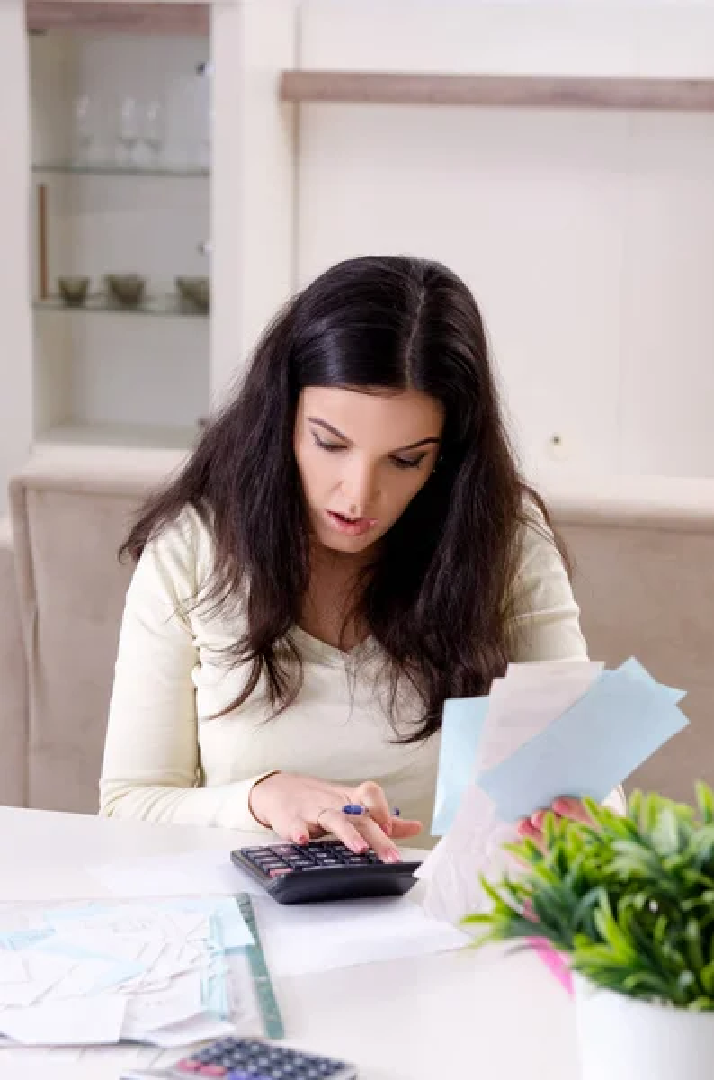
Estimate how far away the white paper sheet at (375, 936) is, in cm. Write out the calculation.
Endpoints: (262, 937), (469, 937)
Real span ~ 20.9 cm
Span in pixels = 469 - 262 = 207 px
Focal length ~ 2640 px
Depth = focal length * real span / span in pixels = 2640 * 20.9 / 207 = 266.6 cm
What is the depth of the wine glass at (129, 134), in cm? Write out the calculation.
Endpoints: (131, 97), (125, 164)
Real span ~ 17.2 cm
Span in pixels = sqrt((131 - 125)**2 + (164 - 97)**2) = 67 px
Depth = focal length * real span / span in pixels = 2640 * 17.2 / 67 = 677.7 cm
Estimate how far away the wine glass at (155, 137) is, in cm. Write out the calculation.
Endpoints: (153, 100), (153, 165)
Real span ~ 16.5 cm
Span in pixels = 165 - 100 = 65 px
Depth = focal length * real span / span in pixels = 2640 * 16.5 / 65 = 670.2 cm
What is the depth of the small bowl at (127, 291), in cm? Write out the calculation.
Endpoints: (107, 291), (145, 291)
Real span ~ 9.9 cm
Span in pixels = 145 - 107 = 38 px
Depth = focal length * real span / span in pixels = 2640 * 9.9 / 38 = 687.8 cm
